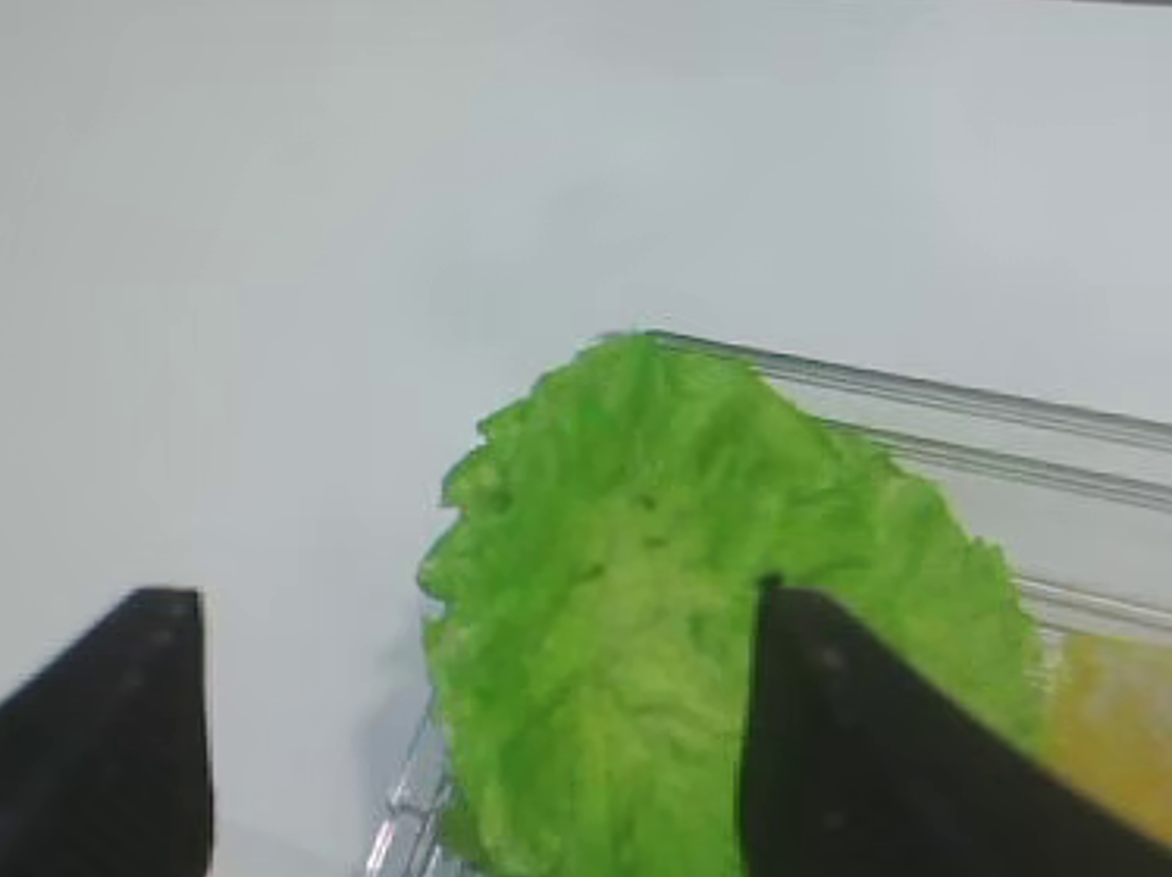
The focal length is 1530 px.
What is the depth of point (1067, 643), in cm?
31.7
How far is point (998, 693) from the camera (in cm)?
31.2
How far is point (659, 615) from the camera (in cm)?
31.0
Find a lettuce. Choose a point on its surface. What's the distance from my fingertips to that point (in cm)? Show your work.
Where the fingertips would meet: pixel (476, 811), depth ≈ 11.9 cm
Lettuce: pixel (628, 499), depth ≈ 30.7 cm
Ahead = object depth − fingertip depth = 30.7 − 11.9 = 18.8 cm
Right of the fingertips ≈ 3.0 cm
Down from the fingertips ≈ -1.1 cm
Total distance = √(ahead² + right² + down²) = √(18.8² + 3.0² + (-1.1)²) = 19.1 cm
